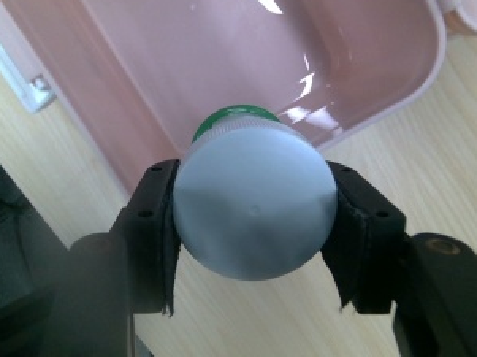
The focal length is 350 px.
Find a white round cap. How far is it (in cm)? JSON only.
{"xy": [255, 199], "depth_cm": 8.3}
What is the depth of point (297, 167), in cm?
8.3
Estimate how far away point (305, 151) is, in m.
0.083
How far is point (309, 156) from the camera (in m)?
0.083
